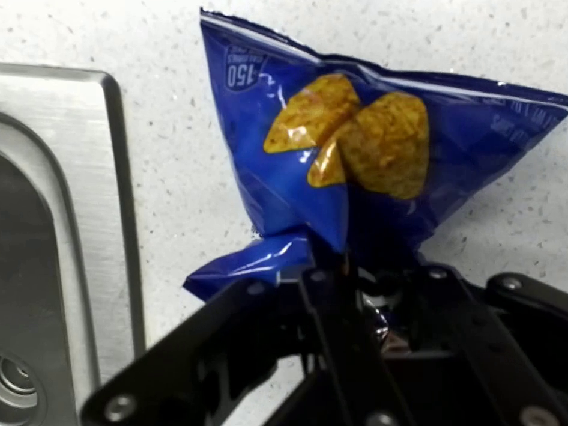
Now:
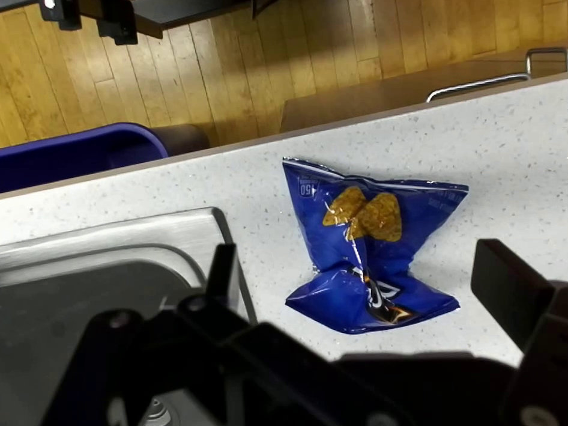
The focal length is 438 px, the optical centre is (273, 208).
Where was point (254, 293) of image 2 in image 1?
[145, 243]
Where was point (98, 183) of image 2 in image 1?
out of view
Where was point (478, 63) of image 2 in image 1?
hidden
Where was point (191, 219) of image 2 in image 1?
[66, 86]
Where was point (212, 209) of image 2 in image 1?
[103, 78]
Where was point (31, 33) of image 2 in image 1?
out of view
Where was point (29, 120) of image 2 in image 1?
hidden
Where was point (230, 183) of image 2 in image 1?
[142, 36]
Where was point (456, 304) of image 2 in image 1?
hidden
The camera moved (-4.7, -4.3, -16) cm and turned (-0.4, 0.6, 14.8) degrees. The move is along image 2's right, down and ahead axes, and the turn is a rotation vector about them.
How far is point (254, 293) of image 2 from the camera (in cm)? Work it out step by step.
In image 1: (145, 243)
Lens distortion: small
Without the rotation = (145, 243) rotated by (0.4, -0.6, -14.8) degrees = (153, 272)
Disparity in x = 153 - 254 = -101 px
Pixels from centre = 153 - 273 = -120 px
Depth = (focal length × move right - pixels from centre × move ahead) / disparity = (438 × (-4.7) - (-120) × (-16)) / (-101) = (-2058.6 - 1920) / (-101) = -3978.6 / (-101) = 39.4 cm
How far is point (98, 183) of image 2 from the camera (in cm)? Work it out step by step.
In image 1: out of view, so can't triangulate
Estimated depth ≈ 36.9 cm
